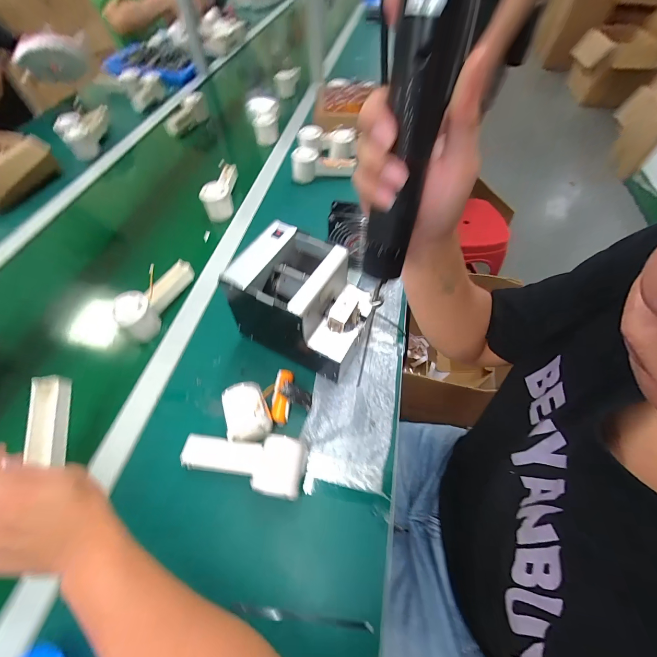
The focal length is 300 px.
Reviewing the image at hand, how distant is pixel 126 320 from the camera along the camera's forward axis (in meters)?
0.460

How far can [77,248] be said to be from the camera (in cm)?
153.9

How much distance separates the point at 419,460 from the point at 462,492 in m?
0.123

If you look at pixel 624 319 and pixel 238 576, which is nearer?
pixel 624 319

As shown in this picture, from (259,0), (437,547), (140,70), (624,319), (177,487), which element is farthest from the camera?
(259,0)

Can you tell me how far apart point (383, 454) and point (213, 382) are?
0.889 ft

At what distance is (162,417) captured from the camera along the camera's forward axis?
0.418 meters

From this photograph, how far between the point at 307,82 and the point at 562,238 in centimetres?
170.3

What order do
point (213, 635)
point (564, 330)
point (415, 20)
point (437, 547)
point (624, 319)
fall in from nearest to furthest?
point (624, 319) < point (415, 20) < point (213, 635) < point (564, 330) < point (437, 547)

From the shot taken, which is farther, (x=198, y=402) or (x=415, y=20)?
(x=198, y=402)

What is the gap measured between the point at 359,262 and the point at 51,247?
5.552ft

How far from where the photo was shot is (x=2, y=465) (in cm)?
27.2

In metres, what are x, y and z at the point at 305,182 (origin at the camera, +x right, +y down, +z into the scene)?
(-0.058, -0.363, 0.745)

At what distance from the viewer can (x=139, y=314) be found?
18.49 inches

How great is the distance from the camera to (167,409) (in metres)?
0.423

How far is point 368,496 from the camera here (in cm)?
37.8

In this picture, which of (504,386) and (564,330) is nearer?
(564,330)

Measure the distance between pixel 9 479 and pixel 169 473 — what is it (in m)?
0.157

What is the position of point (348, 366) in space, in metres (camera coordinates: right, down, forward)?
(0.030, 0.058, 0.456)

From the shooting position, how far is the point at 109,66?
0.993 metres

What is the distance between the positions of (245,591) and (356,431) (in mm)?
215

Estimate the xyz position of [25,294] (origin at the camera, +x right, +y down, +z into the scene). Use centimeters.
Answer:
(-143.9, -16.0, 142.4)

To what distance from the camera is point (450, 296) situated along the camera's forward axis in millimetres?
307
